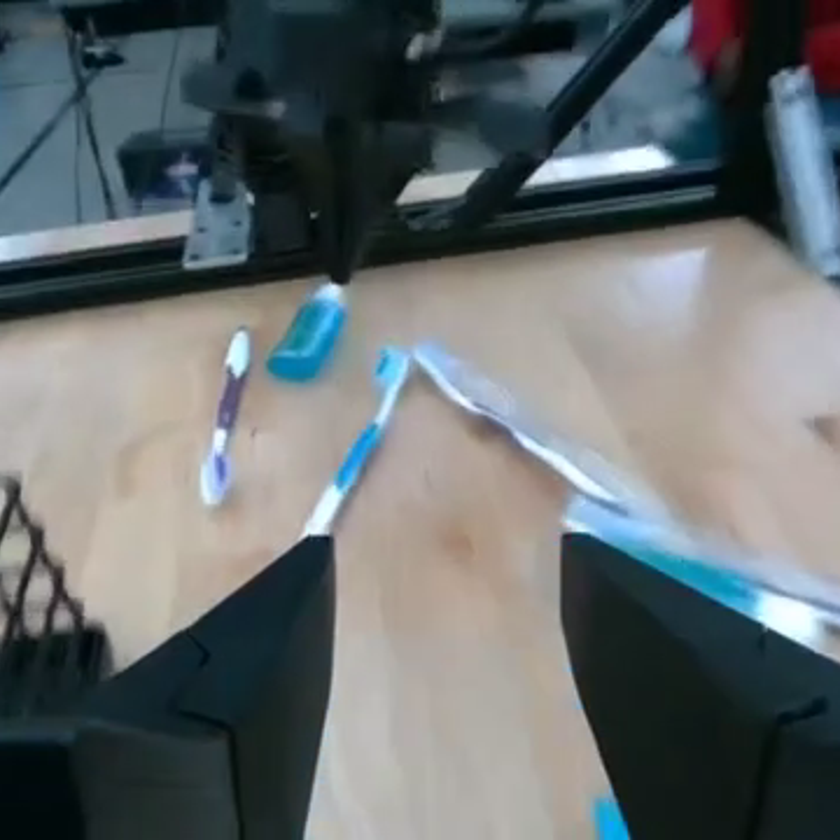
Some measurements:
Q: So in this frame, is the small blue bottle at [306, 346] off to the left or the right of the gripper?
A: Left
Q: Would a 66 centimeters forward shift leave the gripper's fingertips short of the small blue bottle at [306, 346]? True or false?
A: False
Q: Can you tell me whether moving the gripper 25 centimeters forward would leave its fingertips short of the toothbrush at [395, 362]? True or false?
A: True
